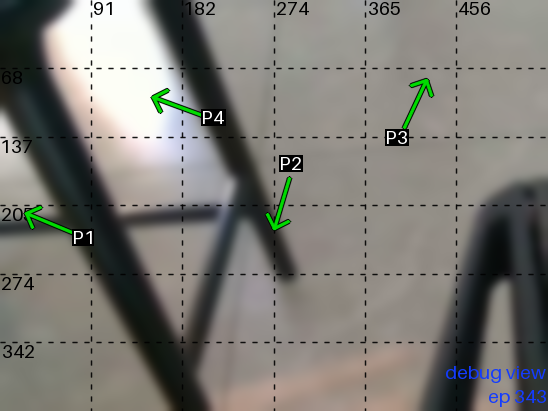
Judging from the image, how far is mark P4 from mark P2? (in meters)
0.61 m
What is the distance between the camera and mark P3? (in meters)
1.47 m
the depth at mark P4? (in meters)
1.59 m
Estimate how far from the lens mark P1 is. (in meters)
1.36 m
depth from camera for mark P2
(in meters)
1.06 m
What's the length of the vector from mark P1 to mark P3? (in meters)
0.69 m
